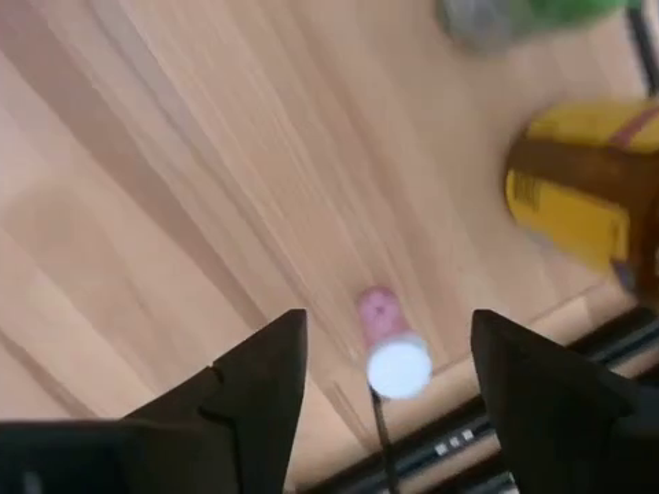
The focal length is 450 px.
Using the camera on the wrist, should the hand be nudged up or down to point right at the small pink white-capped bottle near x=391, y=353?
down
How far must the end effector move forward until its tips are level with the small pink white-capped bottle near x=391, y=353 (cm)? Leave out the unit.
6.1
